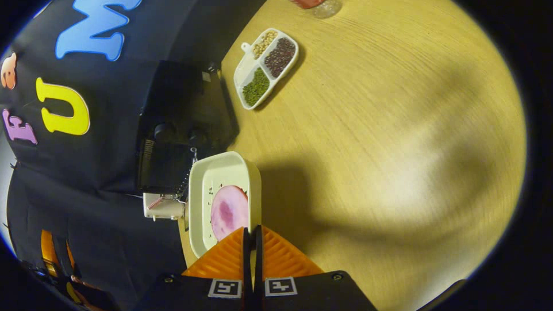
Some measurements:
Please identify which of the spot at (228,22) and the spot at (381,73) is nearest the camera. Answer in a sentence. The spot at (228,22) and the spot at (381,73) differ in depth, and the closer of them is the spot at (381,73).
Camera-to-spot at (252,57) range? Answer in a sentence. Relative to the camera, the spot at (252,57) sits at a depth of 0.311 metres.
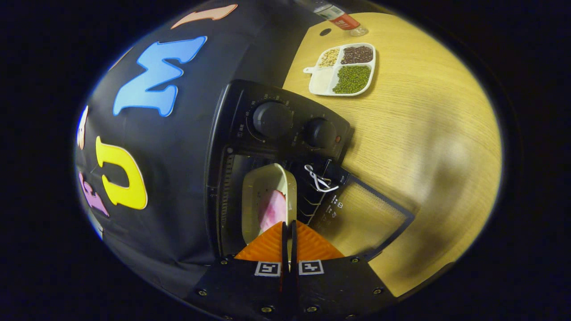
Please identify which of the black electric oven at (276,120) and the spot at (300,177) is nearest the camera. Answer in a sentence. The black electric oven at (276,120) and the spot at (300,177) differ in depth, and the closer of them is the black electric oven at (276,120).
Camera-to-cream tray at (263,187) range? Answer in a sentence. Relative to the camera, the cream tray at (263,187) sits at a depth of 0.181 metres.
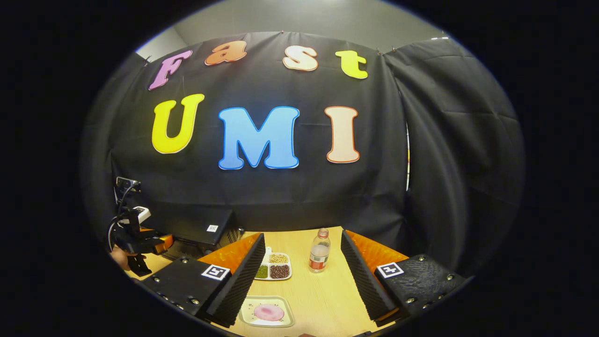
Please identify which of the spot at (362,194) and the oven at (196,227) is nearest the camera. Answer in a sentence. The spot at (362,194) and the oven at (196,227) differ in depth, and the closer of them is the oven at (196,227).
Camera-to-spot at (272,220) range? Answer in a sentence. Relative to the camera, the spot at (272,220) sits at a depth of 0.639 metres.
